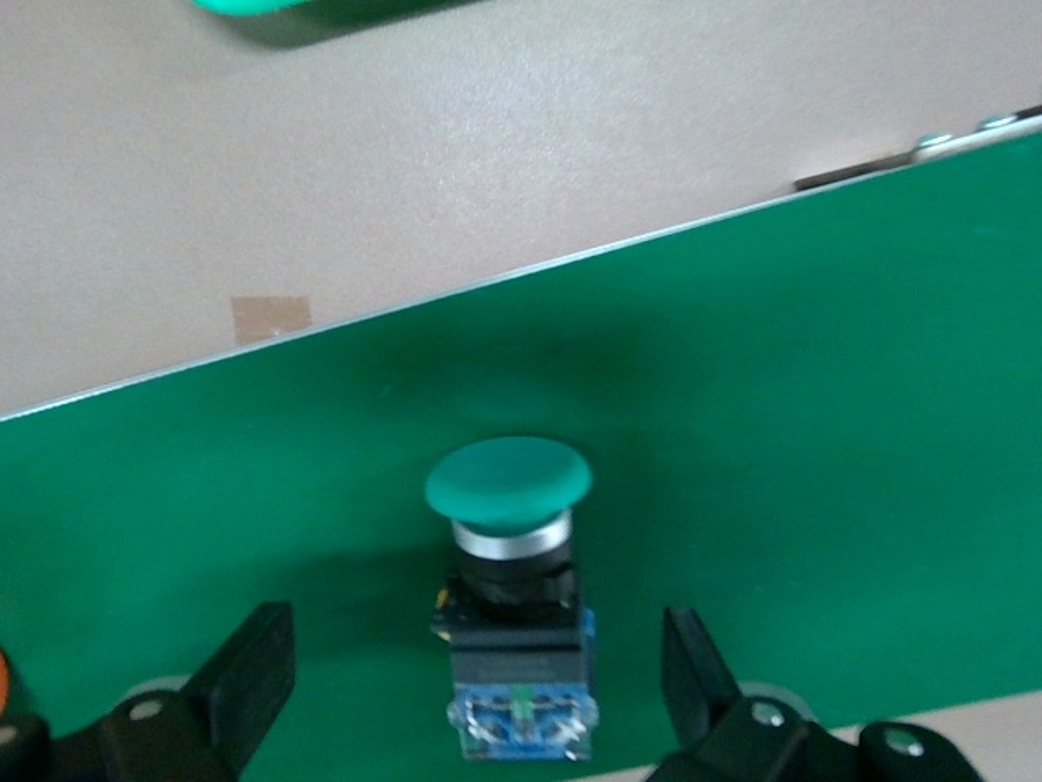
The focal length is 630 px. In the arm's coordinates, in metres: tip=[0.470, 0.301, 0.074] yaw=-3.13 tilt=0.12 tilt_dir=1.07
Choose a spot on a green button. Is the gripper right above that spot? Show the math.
Green button: at (500, 487)
Spot straight below the gripper: (483, 623)
Offset right in the picture: about 0.005 m
Offset up in the picture: about 0.038 m
Picture right, in the arm's axes = (cos(yaw), sin(yaw)) = (cos(-3.13), sin(-3.13)) = (-1.000, -0.012)
Picture up, in the arm's axes = (-sin(yaw), cos(yaw)) = (0.012, -1.000)
Move = offset right * picture right + offset up * picture up = 0.005 * (-1.000, -0.012) + 0.038 * (0.012, -1.000) = (-0.005, -0.038) m
Target = tip + move = (0.470, 0.301) + (-0.005, -0.038) = (0.465, 0.263) m
Distance to move = sqrt((-0.005)^2 + (-0.038)^2) = 0.038 m
Lined up (within 0.02 m)? 0.038 >= 0.02, so no
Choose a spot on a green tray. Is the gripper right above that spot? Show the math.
Green tray: at (793, 386)
Spot straight below the gripper: (483, 623)
Offset right in the picture: about 0.079 m
Offset up in the picture: about 0.061 m
Picture right, in the arm's axes = (cos(yaw), sin(yaw)) = (cos(-3.13), sin(-3.13)) = (-1.000, -0.012)
Picture up, in the arm's axes = (-sin(yaw), cos(yaw)) = (0.012, -1.000)
Move = offset right * picture right + offset up * picture up = 0.079 * (-1.000, -0.012) + 0.061 * (0.012, -1.000) = (-0.078, -0.062) m
Target = tip + move = (0.470, 0.301) + (-0.078, -0.062) = (0.392, 0.239) m
Distance to move = sqrt((-0.078)^2 + (-0.062)^2) = 0.100 m
Lined up (within 0.02 m)? 0.100 >= 0.02, so no
